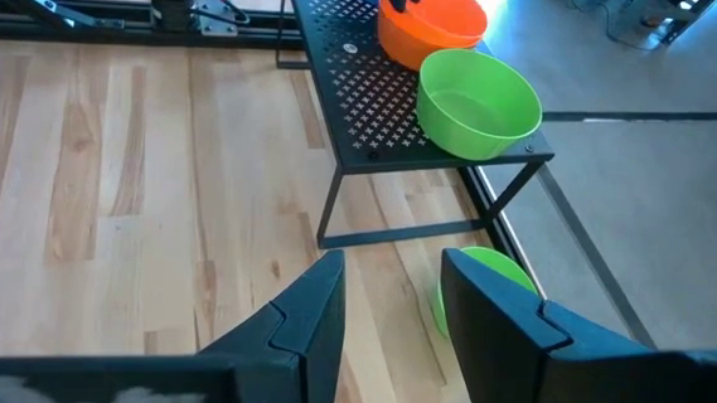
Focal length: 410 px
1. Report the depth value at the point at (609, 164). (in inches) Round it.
82
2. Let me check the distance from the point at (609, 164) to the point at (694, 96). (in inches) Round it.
52
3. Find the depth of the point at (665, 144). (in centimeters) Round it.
233
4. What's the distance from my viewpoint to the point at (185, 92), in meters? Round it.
0.55
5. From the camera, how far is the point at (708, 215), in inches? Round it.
80
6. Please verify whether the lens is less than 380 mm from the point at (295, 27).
No
